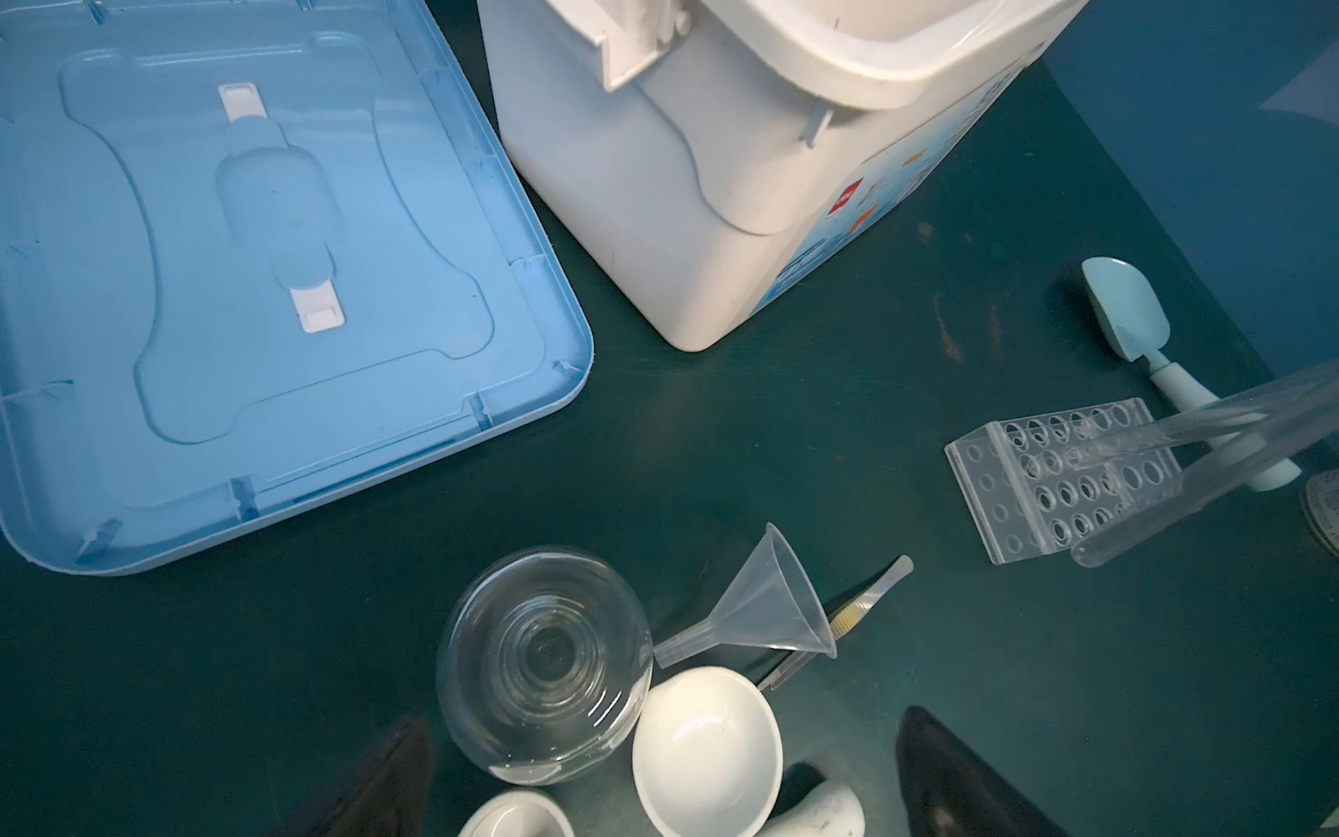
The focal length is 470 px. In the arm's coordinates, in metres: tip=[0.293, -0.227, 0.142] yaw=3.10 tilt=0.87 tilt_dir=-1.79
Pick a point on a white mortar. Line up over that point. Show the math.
White mortar: at (706, 748)
Spot straight below the gripper: (609, 694)
Gap right in the image ≈ 0.047 m
Gap up in the image ≈ -0.023 m
Image right, in the arm's axes = (cos(yaw), sin(yaw)) = (cos(3.10), sin(3.10)) = (-0.999, 0.042)
Image up, in the arm's axes = (-sin(yaw), cos(yaw)) = (-0.042, -0.999)
Move = gap right × image right + gap up × image up = 0.047 × (-0.999, 0.042) + (-0.023) × (-0.042, -0.999) = (-0.046, 0.025) m
Target = tip + move = (0.293, -0.227) + (-0.046, 0.025) = (0.247, -0.202) m
Distance to move = √((-0.046)² + 0.025²) = 0.052 m
Lined up already (within 0.02 m)? 0.052 ≥ 0.02, so no
